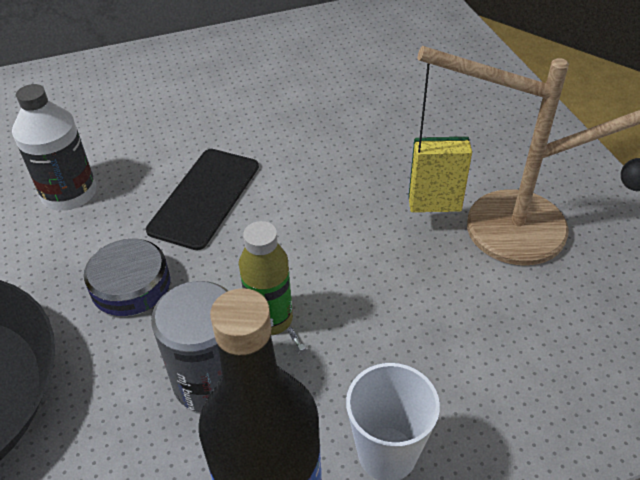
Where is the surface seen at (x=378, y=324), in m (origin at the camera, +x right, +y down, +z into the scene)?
(0.060, 0.086, 0.722)

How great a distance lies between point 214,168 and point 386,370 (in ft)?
1.299

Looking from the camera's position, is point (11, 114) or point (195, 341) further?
point (11, 114)

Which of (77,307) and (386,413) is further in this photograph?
(77,307)

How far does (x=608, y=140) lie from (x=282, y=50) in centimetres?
146.6

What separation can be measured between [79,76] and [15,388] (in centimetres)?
52.4

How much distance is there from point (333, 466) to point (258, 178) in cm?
38.4

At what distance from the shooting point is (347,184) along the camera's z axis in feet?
2.833

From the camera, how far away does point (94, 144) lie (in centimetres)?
92.5

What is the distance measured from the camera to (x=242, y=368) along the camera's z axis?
0.374 meters

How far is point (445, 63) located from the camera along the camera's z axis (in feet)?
2.077

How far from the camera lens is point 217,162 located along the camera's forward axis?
2.899 ft

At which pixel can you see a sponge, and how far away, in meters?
[439, 174], 0.737 meters

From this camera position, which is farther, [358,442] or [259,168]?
[259,168]

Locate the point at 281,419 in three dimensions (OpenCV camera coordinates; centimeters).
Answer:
(-2.2, 10.4, 41.1)

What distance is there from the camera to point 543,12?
8.261ft

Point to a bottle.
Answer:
[52,151]

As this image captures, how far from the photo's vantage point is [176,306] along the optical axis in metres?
0.604

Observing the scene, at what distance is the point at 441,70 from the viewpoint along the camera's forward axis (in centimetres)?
102.2
